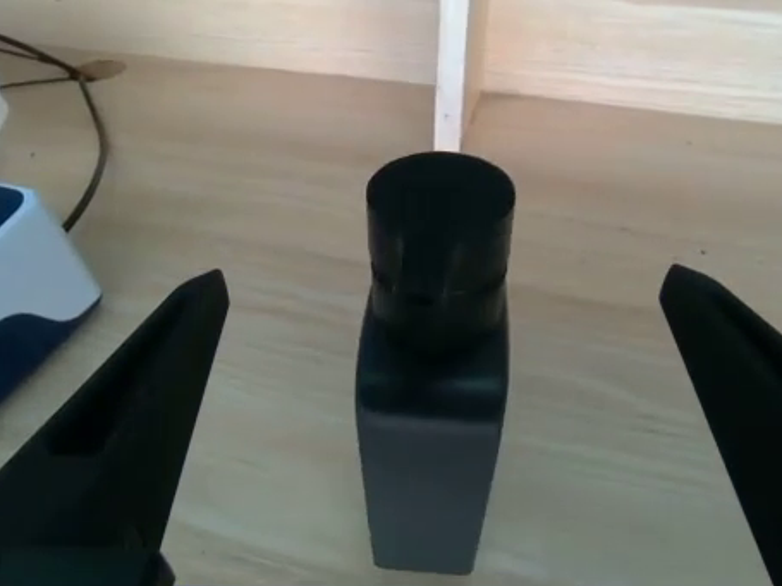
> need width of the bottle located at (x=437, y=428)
To grasp the bottle located at (x=437, y=428), the gripper must open about 3.3 centimeters.
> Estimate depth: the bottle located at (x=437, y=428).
The bottle located at (x=437, y=428) lies at roughly 12.2 centimeters from the camera.
